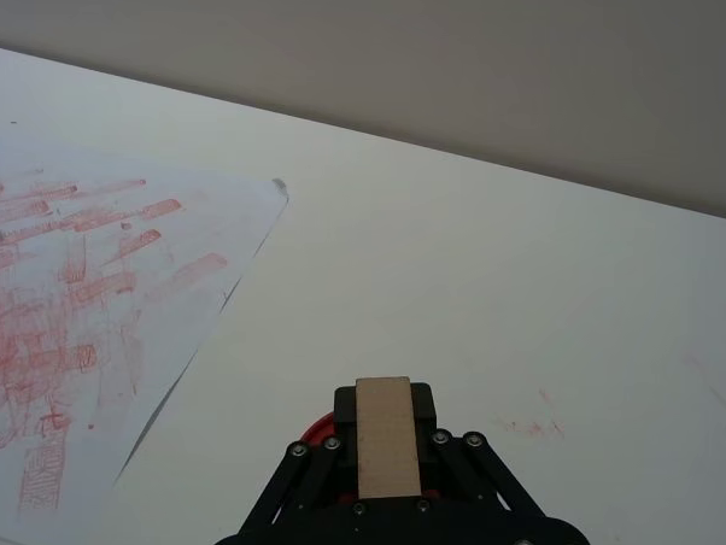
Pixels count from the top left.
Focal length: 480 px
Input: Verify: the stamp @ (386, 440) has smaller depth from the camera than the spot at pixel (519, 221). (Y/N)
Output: Y
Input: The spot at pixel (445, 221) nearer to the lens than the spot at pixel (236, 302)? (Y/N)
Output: N
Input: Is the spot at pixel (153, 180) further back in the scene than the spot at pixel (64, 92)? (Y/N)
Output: N
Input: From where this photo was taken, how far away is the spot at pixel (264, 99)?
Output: approx. 33.4 centimetres
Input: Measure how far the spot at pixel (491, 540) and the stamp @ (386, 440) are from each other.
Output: approx. 4.6 centimetres
